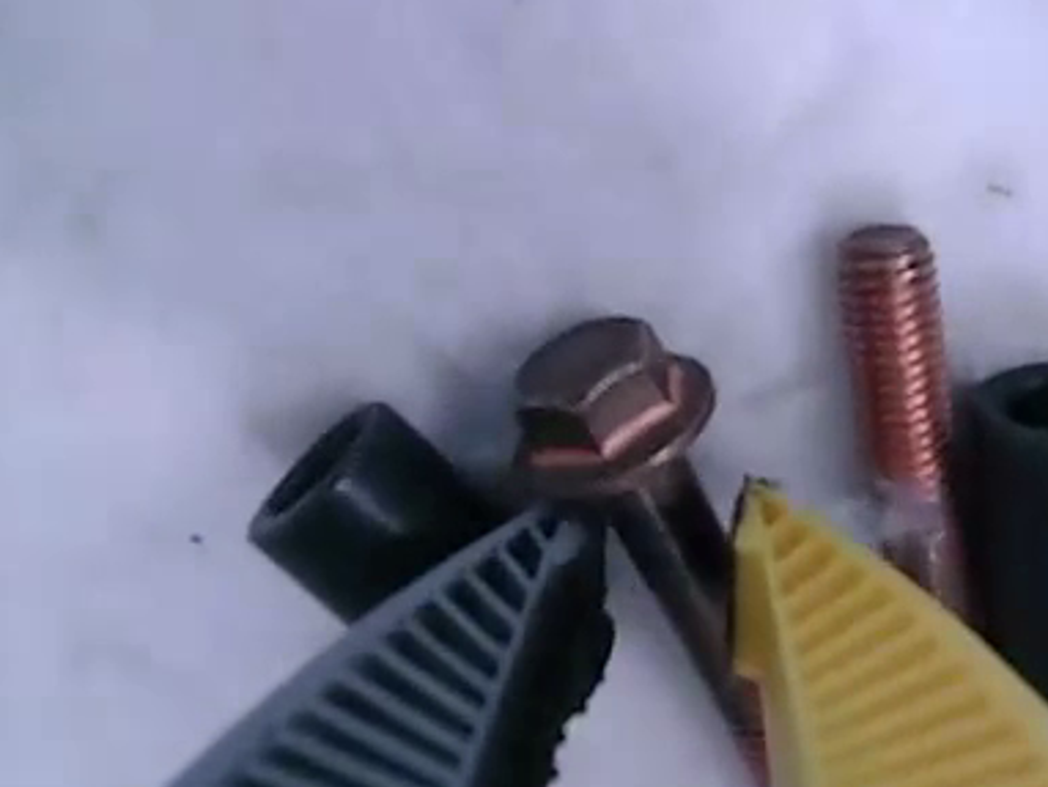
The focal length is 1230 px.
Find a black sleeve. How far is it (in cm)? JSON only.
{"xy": [358, 508], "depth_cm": 11.2}
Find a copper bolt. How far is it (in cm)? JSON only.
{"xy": [615, 401], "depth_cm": 11.0}
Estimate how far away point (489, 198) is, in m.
0.118
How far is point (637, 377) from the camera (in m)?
0.111
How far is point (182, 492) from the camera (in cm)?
12.5
